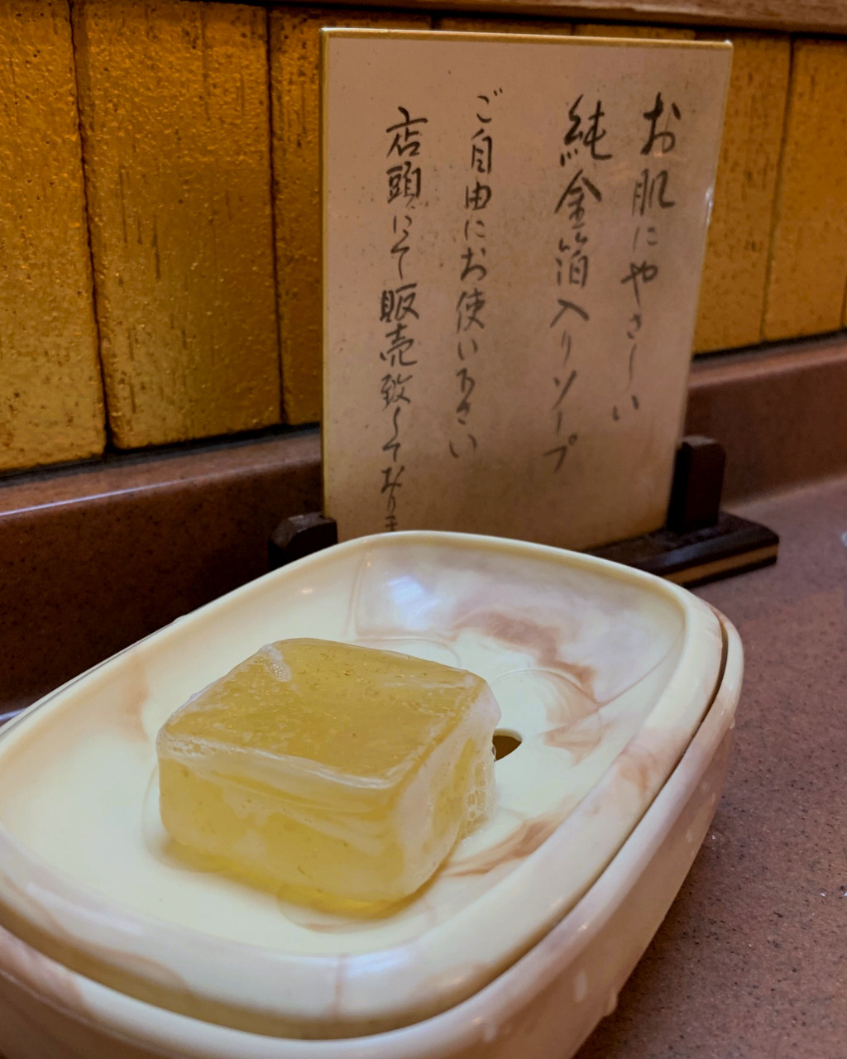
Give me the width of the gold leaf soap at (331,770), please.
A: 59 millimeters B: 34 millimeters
A
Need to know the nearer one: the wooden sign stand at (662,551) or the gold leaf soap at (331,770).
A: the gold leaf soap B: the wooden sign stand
A
